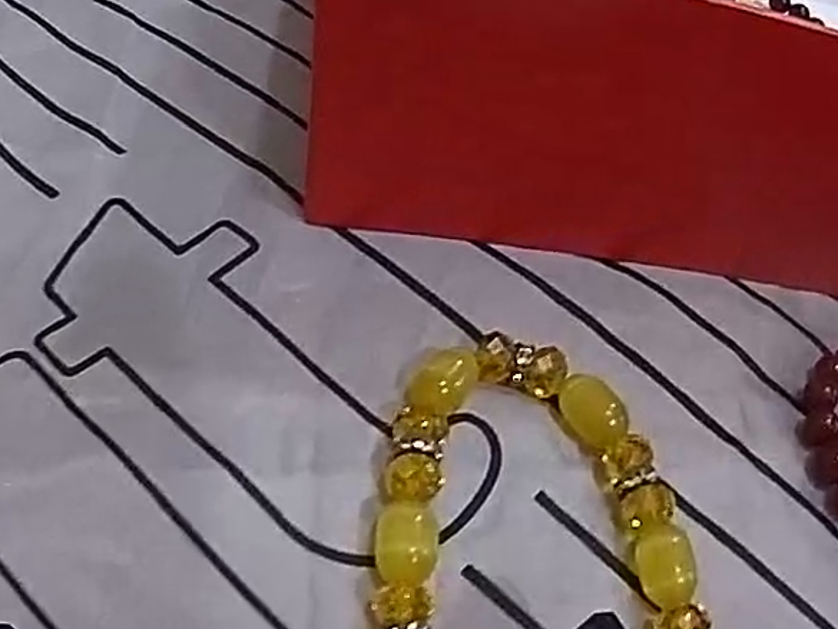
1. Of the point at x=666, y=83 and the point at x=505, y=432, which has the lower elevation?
The point at x=505, y=432 is lower.
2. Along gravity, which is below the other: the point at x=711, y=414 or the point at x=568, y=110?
It's the point at x=711, y=414.
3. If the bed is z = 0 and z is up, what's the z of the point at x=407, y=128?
It's 2.8cm up.
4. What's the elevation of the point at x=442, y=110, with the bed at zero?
It's 3.3cm up.
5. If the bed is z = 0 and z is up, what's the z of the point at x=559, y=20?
Its height is 5.6cm.
